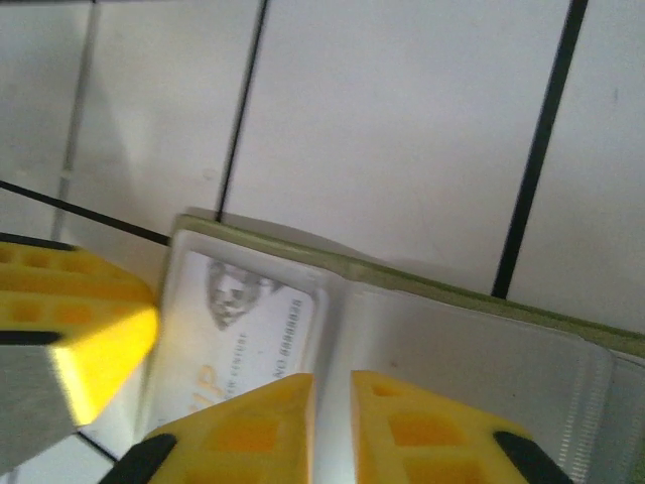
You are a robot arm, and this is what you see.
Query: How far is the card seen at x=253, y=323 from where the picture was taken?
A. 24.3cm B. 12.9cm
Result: B
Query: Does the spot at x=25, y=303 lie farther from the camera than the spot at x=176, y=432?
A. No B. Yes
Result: B
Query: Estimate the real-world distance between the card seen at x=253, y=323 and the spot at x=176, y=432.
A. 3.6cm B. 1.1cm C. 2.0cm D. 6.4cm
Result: D
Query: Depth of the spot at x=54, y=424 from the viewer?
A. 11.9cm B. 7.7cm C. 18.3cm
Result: A
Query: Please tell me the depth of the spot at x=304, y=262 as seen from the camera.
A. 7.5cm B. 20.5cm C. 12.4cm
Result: C
